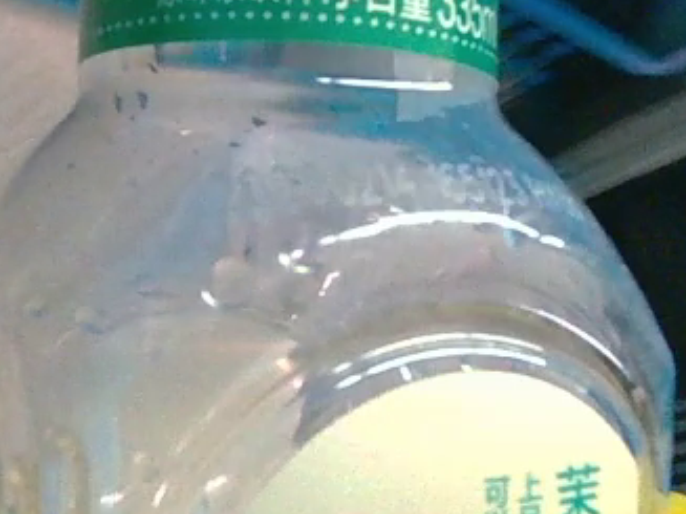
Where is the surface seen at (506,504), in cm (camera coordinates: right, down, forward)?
(1.1, 1.7, 5.9)

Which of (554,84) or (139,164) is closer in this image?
(139,164)

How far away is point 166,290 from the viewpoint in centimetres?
6.2

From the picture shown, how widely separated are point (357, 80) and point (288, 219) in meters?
0.016

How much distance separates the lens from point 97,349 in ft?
0.199

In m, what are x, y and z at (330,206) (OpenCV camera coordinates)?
(-0.001, -0.004, 0.066)

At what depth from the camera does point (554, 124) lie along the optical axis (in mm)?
808

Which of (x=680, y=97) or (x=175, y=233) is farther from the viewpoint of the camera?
(x=680, y=97)

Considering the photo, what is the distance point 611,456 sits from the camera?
0.207 ft

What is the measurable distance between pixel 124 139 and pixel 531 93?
71.3 centimetres

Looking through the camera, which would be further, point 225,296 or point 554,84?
point 554,84

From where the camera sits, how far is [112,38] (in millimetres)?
75

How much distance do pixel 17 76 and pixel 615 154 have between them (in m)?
0.594

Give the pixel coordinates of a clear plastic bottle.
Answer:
[250,326]

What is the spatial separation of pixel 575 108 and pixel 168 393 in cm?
77.4

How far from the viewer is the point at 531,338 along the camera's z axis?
0.207 ft

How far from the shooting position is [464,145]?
0.243 ft

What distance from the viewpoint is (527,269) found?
0.067m
